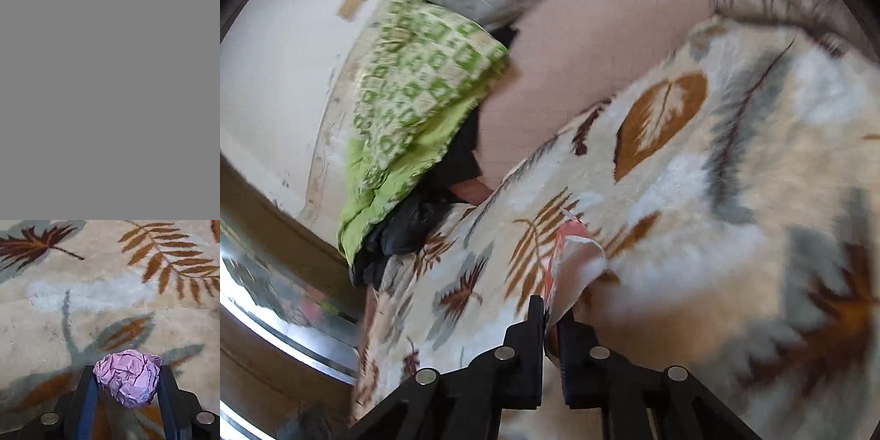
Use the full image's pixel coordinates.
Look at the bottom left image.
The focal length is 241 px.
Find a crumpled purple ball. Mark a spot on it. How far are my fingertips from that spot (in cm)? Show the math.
Where the fingertips would meet: pixel (127, 373), depth ≈ 13.1 cm
Crumpled purple ball: pixel (128, 378), depth ≈ 10.7 cm
Ahead = object depth - fingertip depth = 10.7 - 13.1 = -2.4 cm
Right of the fingertips ≈ 0.0 cm
Down from the fingertips ≈ -0.4 cm
Total distance = sqrt(ahead^2 + right^2 + down^2) = sqrt((-2.4)^2 + 0.0^2 + (-0.4)^2) = 2.4 cm
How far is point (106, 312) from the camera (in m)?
0.182
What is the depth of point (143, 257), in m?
0.241
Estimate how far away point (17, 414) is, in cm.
11.9
